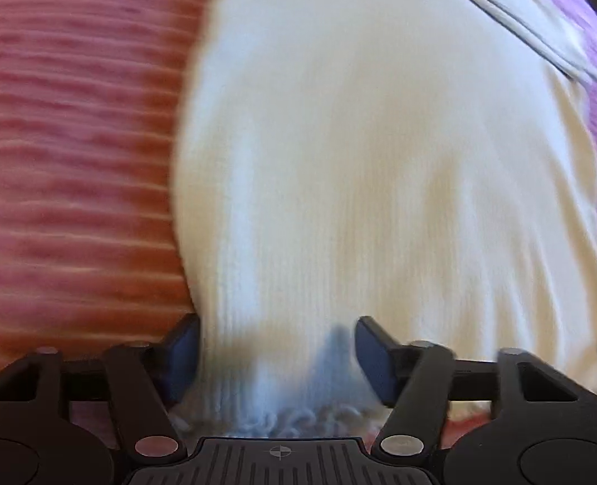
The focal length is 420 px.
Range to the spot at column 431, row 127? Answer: Approximately 204 mm.
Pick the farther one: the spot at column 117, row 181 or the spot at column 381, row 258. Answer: The spot at column 381, row 258 sits farther back.
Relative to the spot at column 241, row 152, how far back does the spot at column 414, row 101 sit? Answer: Just about 51 mm.
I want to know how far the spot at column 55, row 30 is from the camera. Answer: 136 mm, roughly.
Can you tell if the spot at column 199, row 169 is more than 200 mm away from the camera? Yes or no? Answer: no
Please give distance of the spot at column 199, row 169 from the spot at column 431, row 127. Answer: I get 125 mm.
